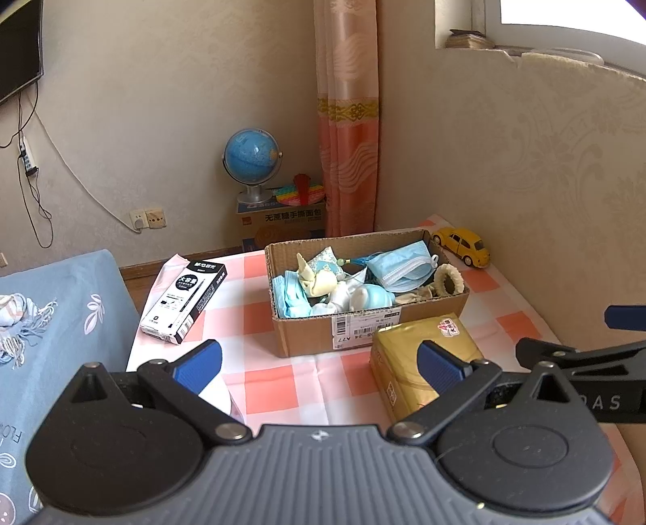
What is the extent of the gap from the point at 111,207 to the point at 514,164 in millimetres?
1462

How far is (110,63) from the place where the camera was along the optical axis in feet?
2.484

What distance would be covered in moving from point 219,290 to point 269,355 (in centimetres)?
15.1

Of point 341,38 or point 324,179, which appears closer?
point 341,38

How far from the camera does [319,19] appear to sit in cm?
66.9

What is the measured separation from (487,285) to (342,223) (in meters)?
0.606

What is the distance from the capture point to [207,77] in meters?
0.931

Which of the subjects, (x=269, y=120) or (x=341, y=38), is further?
(x=269, y=120)

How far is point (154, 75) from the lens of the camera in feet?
2.823

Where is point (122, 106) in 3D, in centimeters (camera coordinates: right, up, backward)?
(-79.4, 66.7, -88.8)

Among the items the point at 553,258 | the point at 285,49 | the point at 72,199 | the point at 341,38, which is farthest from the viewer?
the point at 72,199

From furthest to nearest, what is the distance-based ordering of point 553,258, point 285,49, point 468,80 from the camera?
point 285,49
point 468,80
point 553,258

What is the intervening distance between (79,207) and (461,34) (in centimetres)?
156.2

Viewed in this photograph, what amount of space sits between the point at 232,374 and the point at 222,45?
1157 millimetres

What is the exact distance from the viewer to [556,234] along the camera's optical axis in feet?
1.037

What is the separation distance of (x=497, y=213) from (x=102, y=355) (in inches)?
37.72

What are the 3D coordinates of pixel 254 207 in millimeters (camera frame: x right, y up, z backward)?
(-240, 240, -1091)

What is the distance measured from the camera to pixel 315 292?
1.169ft

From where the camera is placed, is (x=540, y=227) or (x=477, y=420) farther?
(x=540, y=227)

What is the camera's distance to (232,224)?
132.3 centimetres

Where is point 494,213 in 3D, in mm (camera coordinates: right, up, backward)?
(299, 100, -443)

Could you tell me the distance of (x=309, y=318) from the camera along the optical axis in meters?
0.296

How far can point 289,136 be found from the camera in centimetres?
115.4
